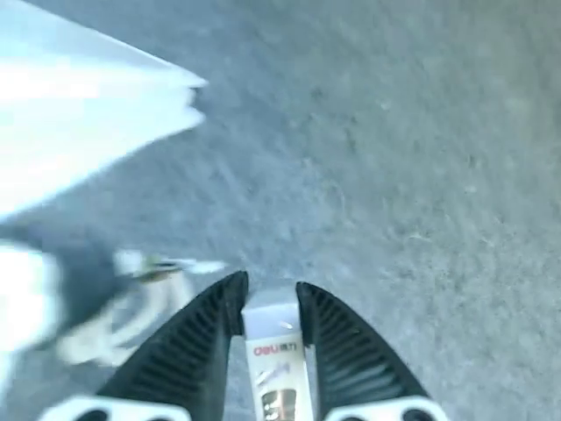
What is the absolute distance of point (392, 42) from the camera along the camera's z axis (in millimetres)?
216

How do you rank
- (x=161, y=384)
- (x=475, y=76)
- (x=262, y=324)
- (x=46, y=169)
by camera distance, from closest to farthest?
(x=161, y=384), (x=262, y=324), (x=46, y=169), (x=475, y=76)

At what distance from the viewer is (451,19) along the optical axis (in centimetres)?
22.1

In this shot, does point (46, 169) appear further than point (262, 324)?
Yes

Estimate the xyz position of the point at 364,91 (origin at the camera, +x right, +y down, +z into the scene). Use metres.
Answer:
(0.039, -0.064, 0.214)

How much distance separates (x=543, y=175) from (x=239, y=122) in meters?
0.17

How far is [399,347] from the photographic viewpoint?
0.708ft

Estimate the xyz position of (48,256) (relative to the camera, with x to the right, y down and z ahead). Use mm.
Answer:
(-117, 22, 191)

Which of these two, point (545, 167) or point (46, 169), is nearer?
point (46, 169)

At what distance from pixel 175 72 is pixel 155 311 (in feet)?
0.39

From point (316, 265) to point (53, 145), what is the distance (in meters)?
0.14

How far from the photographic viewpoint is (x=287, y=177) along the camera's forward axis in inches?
8.13

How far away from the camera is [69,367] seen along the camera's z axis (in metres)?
0.19

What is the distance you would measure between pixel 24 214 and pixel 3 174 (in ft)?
0.07

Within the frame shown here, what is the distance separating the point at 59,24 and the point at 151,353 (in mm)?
177

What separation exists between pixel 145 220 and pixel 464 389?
19.5 centimetres

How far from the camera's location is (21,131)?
0.19 meters

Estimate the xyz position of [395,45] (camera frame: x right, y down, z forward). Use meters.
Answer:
(0.057, -0.090, 0.216)

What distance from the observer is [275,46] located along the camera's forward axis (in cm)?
20.7

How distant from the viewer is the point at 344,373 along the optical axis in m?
0.09

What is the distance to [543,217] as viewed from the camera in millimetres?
227

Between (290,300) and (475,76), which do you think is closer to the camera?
(290,300)

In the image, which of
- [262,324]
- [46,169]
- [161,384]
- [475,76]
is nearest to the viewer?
[161,384]
